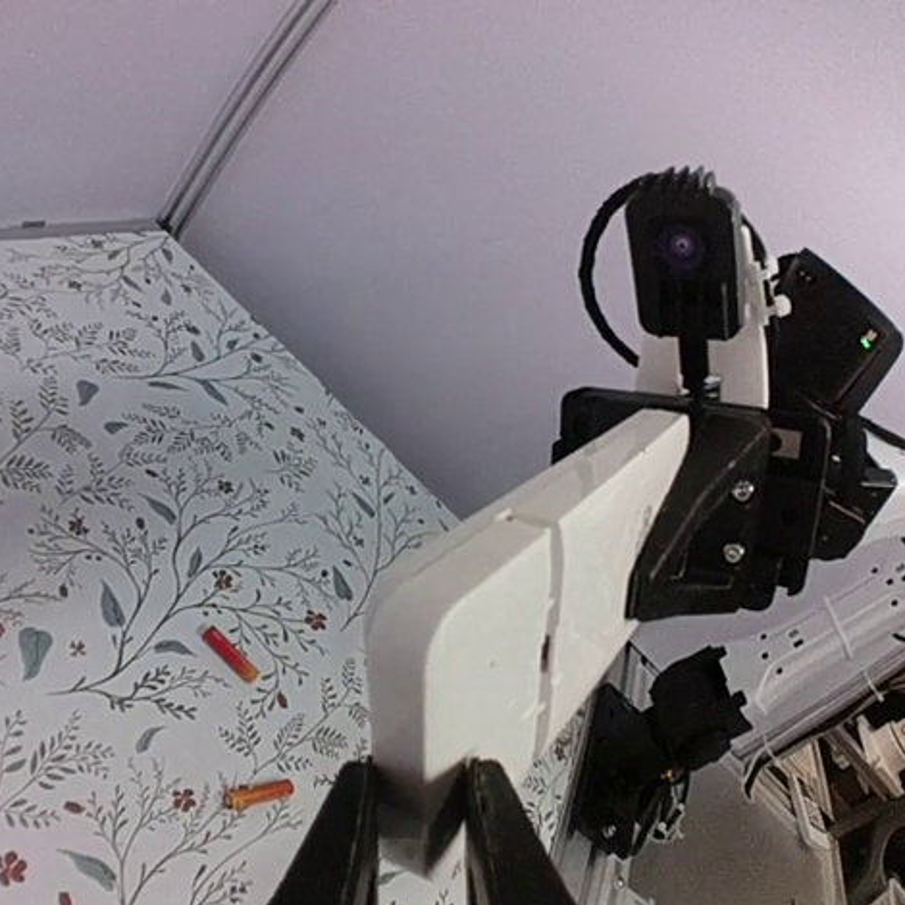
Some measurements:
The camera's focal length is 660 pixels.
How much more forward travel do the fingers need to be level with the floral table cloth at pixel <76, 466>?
About 30.4 centimetres
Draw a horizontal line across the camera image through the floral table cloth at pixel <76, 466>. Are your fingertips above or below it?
Below
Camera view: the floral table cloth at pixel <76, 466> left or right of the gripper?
Left
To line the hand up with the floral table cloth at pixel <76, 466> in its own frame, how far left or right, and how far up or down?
Left: 23.7 centimetres / down: 9.4 centimetres
